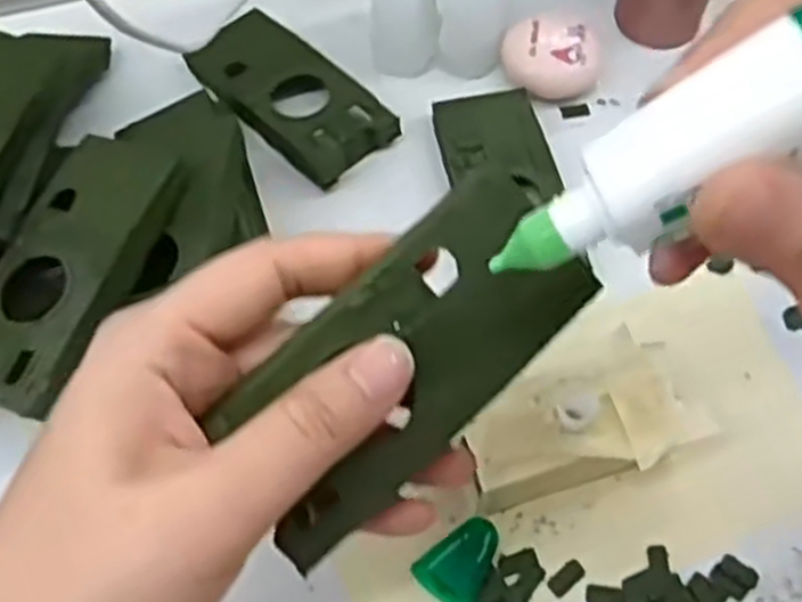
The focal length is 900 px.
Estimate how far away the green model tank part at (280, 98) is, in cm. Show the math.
Edge pixels: (219, 30), (365, 159)
True span ≈ 8.9 cm
Span in pixels = √((365 - 219)² + (159 - 30)²) = 195 px
Depth = focal length · true span / span in pixels = 900 · 8.9 / 195 = 41.1 cm
